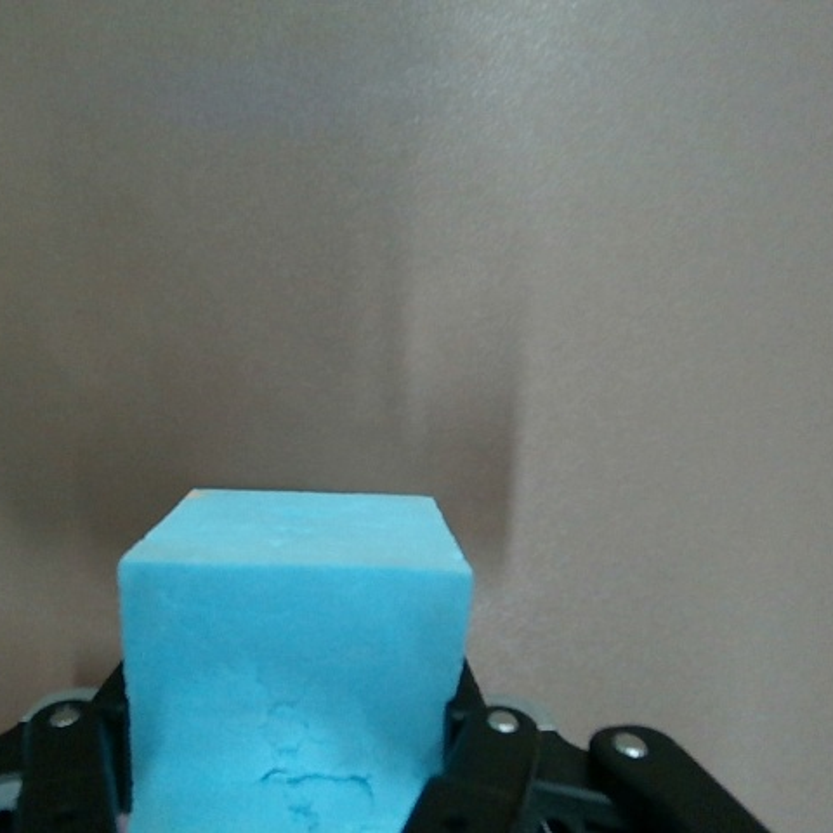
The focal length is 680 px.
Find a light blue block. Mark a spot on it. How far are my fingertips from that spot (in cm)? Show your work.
Where the fingertips would meet: at (301, 678), depth: about 16.4 cm
Light blue block: at (294, 620), depth: about 11.3 cm
Ahead = object depth - fingertip depth = 11.3 - 16.4 = -5.1 cm
Right of the fingertips: about 0.2 cm
Down from the fingertips: about -2.9 cm
Distance = sqrt(ahead^2 + right^2 + down^2) = sqrt((-5.1)^2 + 0.2^2 + (-2.9)^2) = 5.9 cm
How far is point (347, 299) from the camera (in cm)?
16.8
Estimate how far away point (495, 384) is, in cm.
16.9
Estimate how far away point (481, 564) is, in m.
0.17
